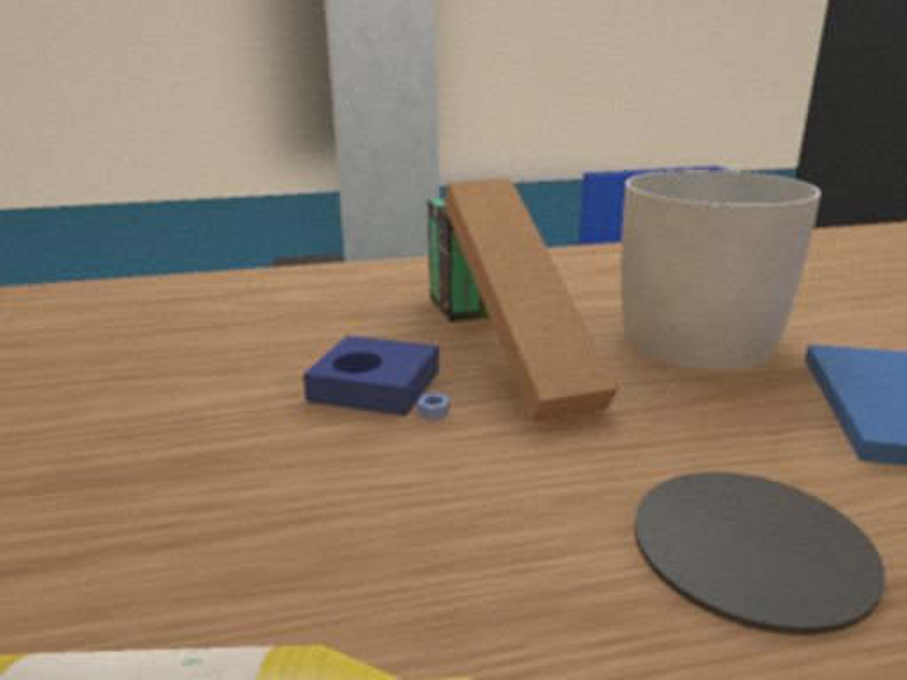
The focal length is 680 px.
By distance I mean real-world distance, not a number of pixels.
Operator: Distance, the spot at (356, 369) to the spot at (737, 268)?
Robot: 0.235 m
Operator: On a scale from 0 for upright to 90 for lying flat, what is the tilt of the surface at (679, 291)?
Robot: 4°
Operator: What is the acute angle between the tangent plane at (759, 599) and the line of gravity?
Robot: 90°
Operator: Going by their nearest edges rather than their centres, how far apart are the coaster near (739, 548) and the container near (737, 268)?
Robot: 0.120 m
